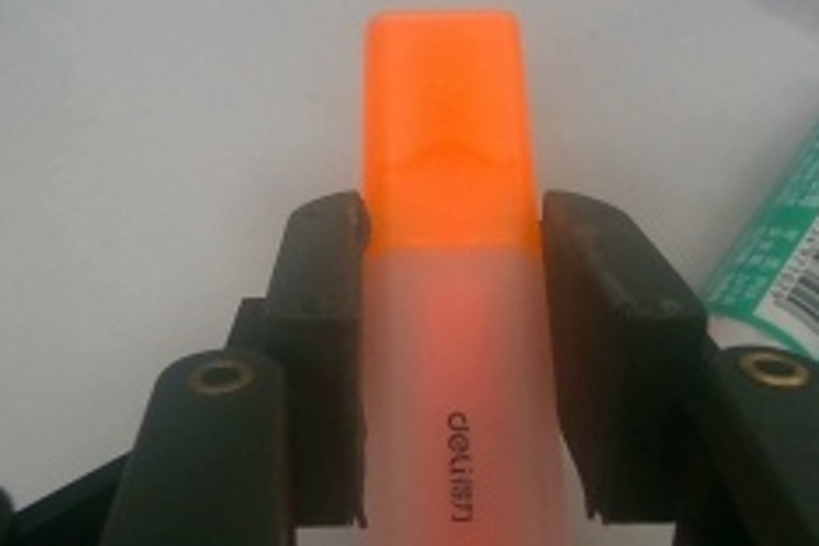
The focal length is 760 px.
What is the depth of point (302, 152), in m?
0.17
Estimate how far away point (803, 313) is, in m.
0.12
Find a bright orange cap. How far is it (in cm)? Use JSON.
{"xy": [446, 148], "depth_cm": 10.4}
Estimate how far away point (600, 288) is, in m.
0.08
